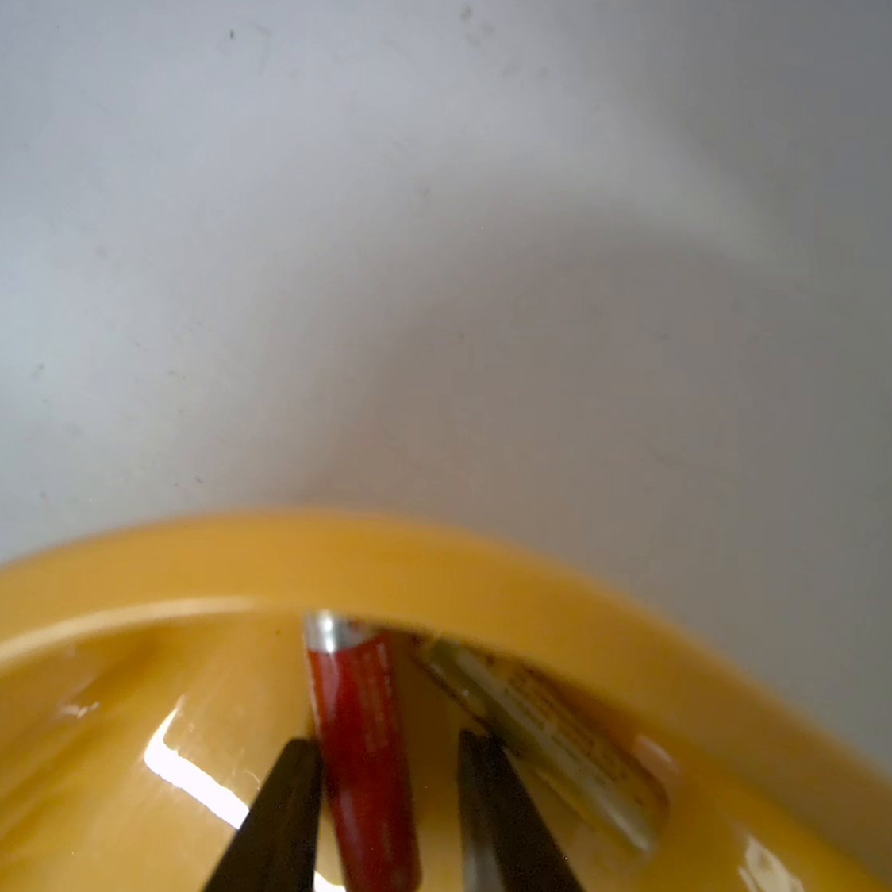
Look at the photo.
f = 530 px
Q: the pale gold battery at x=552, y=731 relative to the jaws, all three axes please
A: 2.7 centimeters to the right, 1.3 centimeters up, 0.3 centimeters back
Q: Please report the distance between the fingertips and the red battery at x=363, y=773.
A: 1.3 centimeters
